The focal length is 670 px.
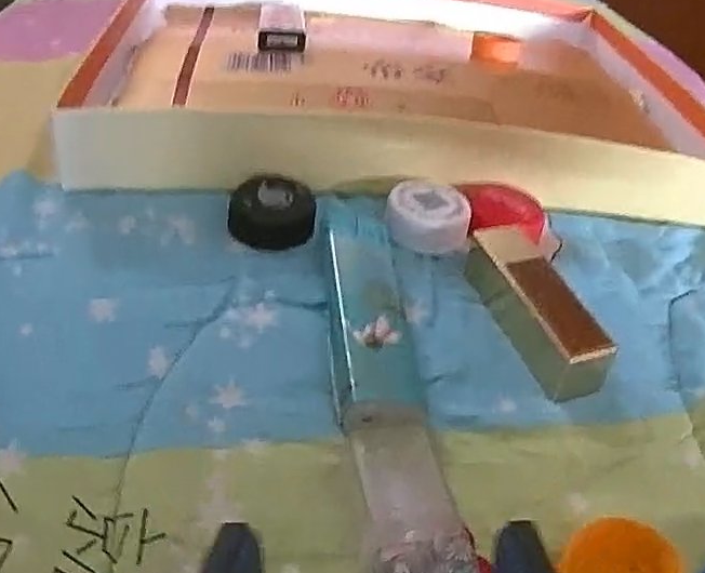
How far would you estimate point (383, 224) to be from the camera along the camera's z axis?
0.23 metres

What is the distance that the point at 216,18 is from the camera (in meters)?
0.39

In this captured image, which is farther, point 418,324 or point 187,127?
point 187,127

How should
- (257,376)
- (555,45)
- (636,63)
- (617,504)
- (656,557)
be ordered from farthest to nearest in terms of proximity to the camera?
(555,45) → (636,63) → (257,376) → (617,504) → (656,557)

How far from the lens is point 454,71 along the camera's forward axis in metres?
0.35

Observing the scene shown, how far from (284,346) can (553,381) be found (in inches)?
2.99

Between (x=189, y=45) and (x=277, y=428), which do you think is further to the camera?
(x=189, y=45)

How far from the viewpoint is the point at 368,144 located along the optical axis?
0.767ft

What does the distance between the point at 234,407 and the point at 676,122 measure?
292mm

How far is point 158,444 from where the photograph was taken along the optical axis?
15.5 cm

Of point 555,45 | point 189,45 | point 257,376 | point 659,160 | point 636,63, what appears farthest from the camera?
point 555,45

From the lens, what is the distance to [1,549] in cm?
12.5

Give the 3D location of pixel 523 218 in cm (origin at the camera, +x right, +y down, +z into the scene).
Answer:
(6.1, -2.5, 23.3)

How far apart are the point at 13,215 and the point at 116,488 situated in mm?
122

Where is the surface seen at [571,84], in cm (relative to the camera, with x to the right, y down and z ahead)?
(12.6, -12.1, 36.3)

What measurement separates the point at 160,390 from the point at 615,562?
0.400 feet

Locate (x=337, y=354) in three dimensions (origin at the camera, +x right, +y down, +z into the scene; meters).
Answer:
(-0.004, 0.018, 0.180)

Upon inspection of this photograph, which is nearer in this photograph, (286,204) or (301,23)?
(286,204)

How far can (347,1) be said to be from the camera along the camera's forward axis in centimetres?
41.0

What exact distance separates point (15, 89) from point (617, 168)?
0.921ft

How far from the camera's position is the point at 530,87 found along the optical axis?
34.6cm

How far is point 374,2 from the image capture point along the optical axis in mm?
413

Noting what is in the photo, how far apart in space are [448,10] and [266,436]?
0.35 meters
